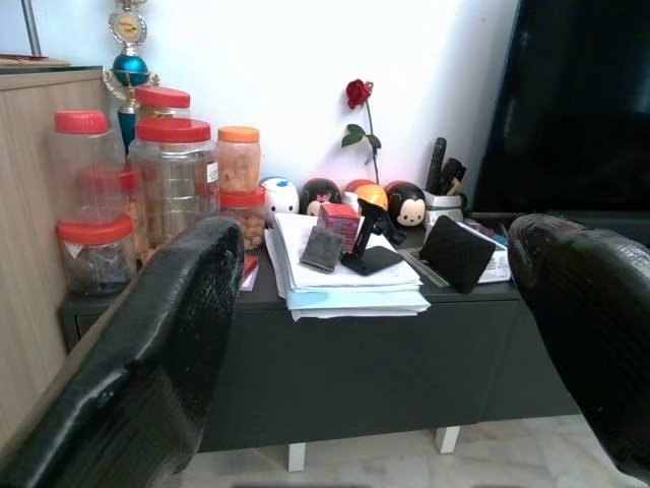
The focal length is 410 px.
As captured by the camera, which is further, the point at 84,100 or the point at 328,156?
the point at 328,156

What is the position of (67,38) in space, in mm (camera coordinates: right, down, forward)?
(-513, -399, 819)

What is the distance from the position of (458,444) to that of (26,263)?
1057 mm

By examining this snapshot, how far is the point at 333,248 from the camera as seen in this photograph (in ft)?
2.255

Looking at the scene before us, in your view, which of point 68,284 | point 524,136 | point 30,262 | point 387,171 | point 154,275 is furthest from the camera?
point 387,171

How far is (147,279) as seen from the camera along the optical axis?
6.6cm

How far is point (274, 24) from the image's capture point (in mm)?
878

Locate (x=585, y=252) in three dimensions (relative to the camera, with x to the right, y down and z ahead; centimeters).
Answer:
(4.7, 0.3, 7.3)

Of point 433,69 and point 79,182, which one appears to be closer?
point 79,182

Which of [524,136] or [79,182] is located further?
[524,136]

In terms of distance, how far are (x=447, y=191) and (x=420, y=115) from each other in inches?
7.88

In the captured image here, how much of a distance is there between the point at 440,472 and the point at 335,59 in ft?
3.340

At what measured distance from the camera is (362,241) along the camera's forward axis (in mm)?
683

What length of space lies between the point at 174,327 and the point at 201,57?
940 millimetres

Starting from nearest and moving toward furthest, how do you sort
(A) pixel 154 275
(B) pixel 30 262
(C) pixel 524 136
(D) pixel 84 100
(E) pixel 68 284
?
1. (A) pixel 154 275
2. (B) pixel 30 262
3. (E) pixel 68 284
4. (D) pixel 84 100
5. (C) pixel 524 136

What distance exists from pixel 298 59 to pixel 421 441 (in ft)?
3.301

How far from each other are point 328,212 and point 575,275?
2.161ft

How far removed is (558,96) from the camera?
0.869m

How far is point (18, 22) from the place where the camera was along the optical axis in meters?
0.794

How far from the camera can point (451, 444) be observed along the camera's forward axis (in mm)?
1056

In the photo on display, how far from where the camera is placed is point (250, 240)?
0.835 m

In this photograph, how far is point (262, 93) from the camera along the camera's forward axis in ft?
3.044

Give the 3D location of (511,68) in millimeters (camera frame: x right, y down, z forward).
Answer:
(382, -347, 838)
